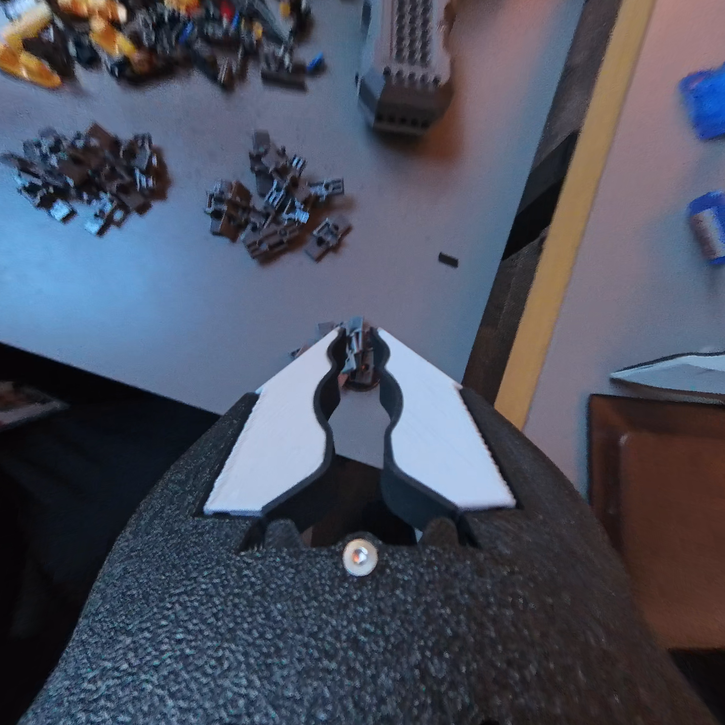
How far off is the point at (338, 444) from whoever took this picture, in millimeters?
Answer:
213 mm.
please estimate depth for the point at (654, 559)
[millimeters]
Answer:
The depth is 139 mm.
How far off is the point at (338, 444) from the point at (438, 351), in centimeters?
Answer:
10.0 cm or so.
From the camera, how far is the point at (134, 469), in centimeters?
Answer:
Maybe 28.9 cm.
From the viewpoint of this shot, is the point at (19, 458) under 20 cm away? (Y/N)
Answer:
N
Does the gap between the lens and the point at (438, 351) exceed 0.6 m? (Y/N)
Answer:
N
